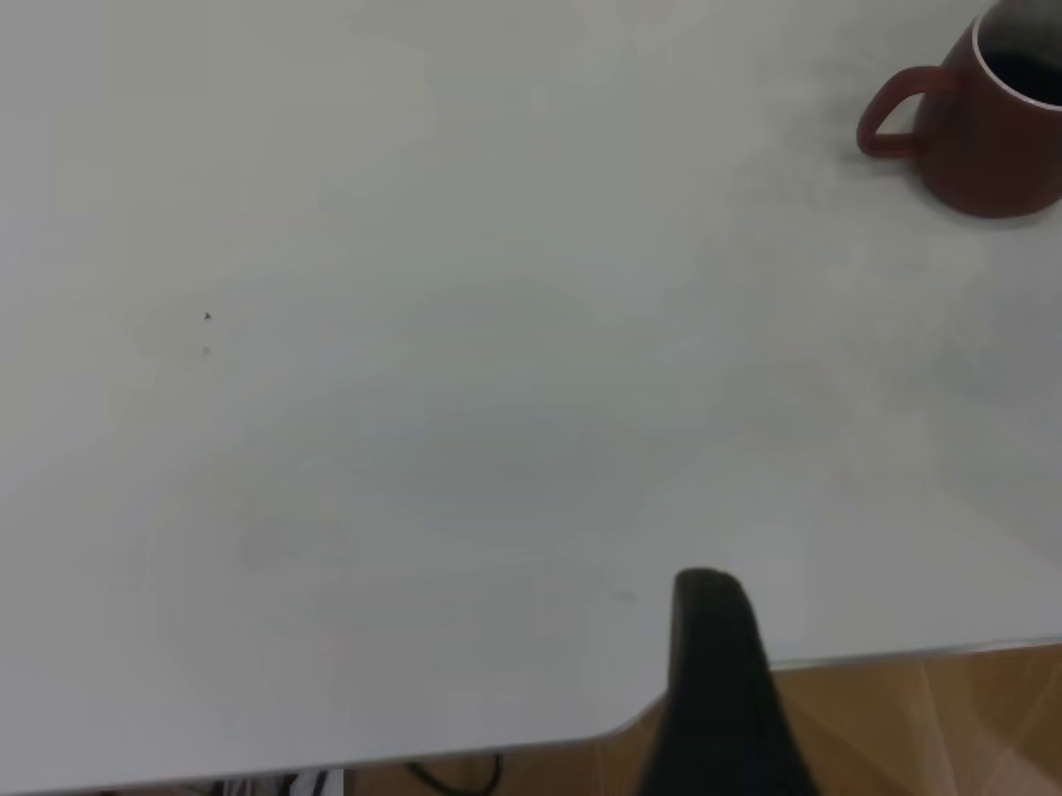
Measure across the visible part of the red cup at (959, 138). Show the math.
Actual span ≈ 9.3 cm
Edges: (959, 38), (959, 213)
Span in pixels = 213 - 38 = 175 px
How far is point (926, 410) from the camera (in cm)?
49.8
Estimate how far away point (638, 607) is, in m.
0.11
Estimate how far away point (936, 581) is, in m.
0.46
